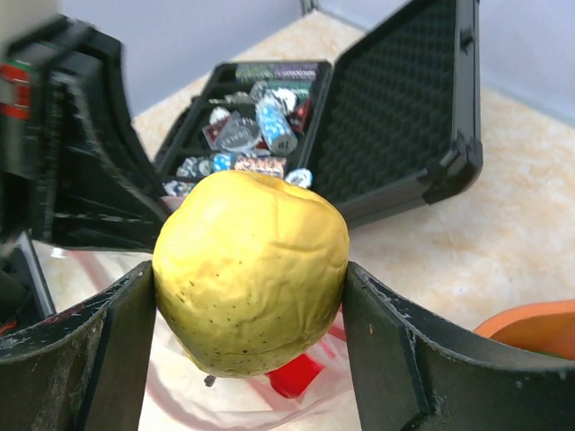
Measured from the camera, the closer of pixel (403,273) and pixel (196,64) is pixel (403,273).
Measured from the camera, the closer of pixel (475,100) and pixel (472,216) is pixel (475,100).
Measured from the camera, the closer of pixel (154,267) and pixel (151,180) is pixel (154,267).
